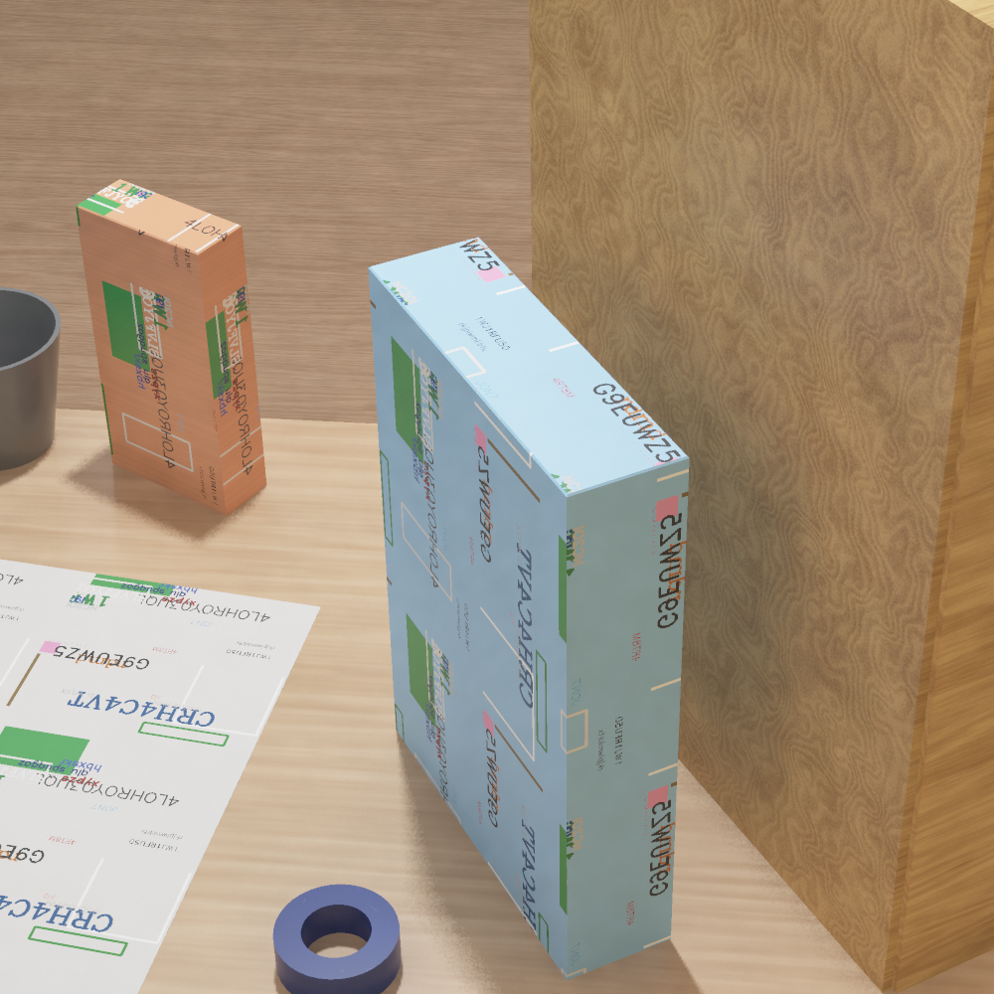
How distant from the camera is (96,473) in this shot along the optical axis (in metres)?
1.383

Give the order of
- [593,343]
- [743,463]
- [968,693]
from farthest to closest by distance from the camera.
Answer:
[593,343]
[743,463]
[968,693]

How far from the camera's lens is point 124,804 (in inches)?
45.93

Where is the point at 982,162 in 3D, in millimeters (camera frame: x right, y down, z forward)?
(165, -113, 808)

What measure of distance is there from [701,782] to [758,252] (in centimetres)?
31.7

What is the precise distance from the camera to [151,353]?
1.311m

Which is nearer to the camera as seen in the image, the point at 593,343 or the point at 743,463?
the point at 743,463

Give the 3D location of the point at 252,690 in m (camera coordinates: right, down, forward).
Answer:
(-0.126, 0.100, 1.231)

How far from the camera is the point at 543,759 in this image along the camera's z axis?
1016mm

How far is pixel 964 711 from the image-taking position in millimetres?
971

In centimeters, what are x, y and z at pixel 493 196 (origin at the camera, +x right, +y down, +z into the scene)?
(-0.4, -36.9, 292.8)

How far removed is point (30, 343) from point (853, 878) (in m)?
0.616

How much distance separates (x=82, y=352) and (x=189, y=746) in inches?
60.34

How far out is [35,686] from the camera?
123.7cm

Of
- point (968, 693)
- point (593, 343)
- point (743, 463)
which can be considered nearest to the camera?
point (968, 693)

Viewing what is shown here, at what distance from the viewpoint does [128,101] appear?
3.140 meters

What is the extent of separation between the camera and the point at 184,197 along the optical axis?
2.940 meters

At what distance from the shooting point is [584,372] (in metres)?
0.971

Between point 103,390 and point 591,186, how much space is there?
395mm

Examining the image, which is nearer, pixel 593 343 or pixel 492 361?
pixel 492 361

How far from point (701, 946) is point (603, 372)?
286mm

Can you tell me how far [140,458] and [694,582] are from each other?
0.401 meters

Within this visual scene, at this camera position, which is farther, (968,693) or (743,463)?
(743,463)
